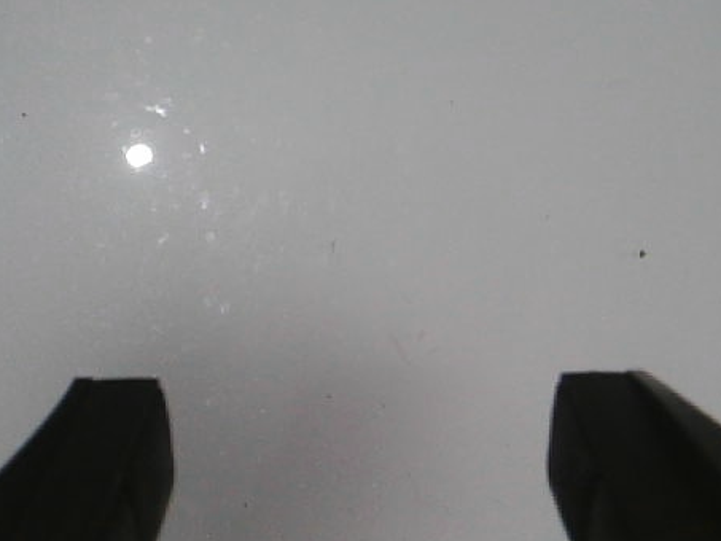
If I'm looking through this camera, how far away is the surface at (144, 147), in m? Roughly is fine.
0.41 m
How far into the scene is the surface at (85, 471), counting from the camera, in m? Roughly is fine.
0.09 m
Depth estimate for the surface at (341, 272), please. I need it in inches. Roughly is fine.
15 in
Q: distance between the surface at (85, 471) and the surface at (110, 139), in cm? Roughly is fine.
34 cm
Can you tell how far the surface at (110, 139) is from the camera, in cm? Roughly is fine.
41 cm
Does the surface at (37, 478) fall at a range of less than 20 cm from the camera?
yes
